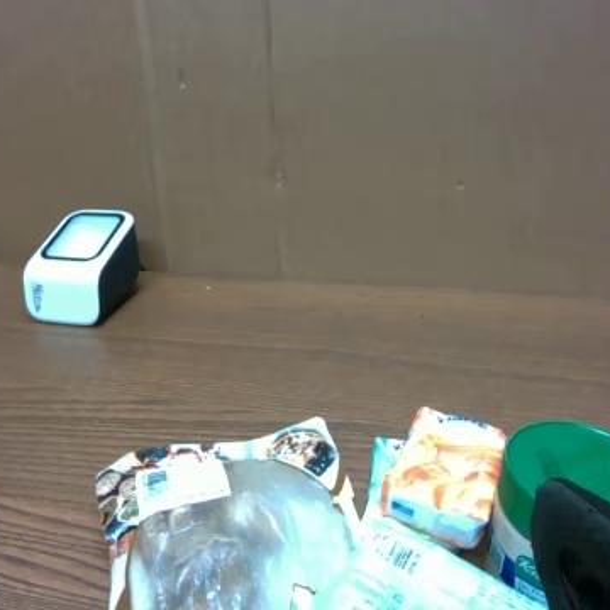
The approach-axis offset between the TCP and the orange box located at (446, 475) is 6 inches.
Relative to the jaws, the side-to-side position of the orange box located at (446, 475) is 4 inches to the right.
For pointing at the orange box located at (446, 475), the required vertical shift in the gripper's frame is down.
